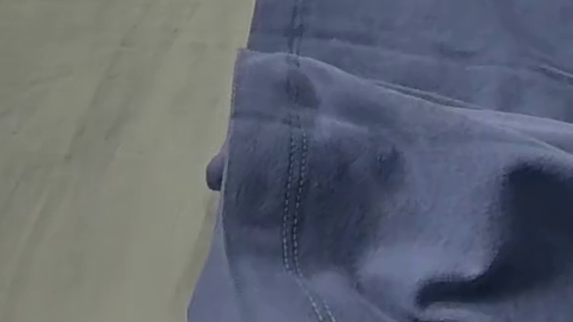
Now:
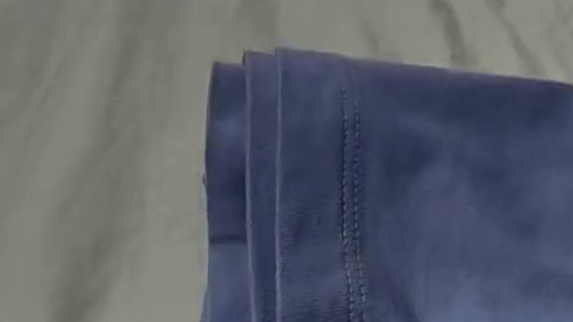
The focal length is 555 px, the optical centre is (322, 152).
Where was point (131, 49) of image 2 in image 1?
out of view
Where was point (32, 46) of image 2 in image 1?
out of view
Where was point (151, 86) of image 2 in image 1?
out of view
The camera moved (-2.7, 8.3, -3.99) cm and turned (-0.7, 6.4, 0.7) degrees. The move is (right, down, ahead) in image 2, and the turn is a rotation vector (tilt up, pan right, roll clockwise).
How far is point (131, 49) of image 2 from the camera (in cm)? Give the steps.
Same point in image 1: out of view, so can't triangulate
Estimated depth: about 17.4 cm
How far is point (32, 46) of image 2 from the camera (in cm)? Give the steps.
Same point in image 1: out of view, so can't triangulate
Estimated depth: about 17.0 cm
